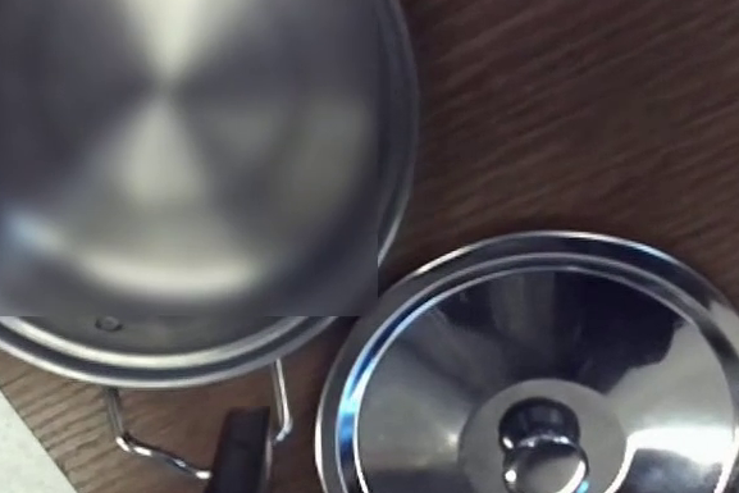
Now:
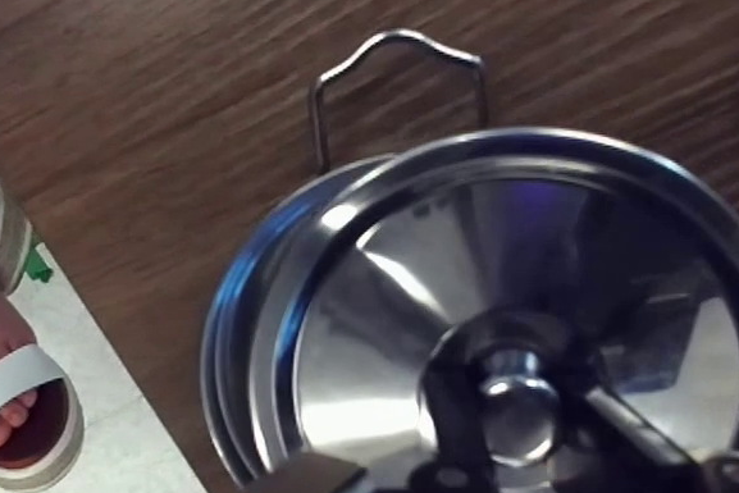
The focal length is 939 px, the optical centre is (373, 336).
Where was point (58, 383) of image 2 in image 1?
out of view
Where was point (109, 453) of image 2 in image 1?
hidden
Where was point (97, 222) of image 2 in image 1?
out of view
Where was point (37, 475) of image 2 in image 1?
out of view
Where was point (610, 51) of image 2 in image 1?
out of view
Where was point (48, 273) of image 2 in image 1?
out of view
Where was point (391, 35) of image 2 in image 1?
out of view
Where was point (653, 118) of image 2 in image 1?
out of view
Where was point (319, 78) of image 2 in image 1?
out of view
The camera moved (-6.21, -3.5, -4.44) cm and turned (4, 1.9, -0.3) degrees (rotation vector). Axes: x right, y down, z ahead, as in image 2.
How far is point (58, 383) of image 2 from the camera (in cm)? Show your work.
Same point in image 1: out of view, so can't triangulate
Estimated depth ≈ 70.8 cm
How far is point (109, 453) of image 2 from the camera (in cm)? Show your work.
Same point in image 1: hidden, so can't triangulate
Estimated depth ≈ 102.1 cm
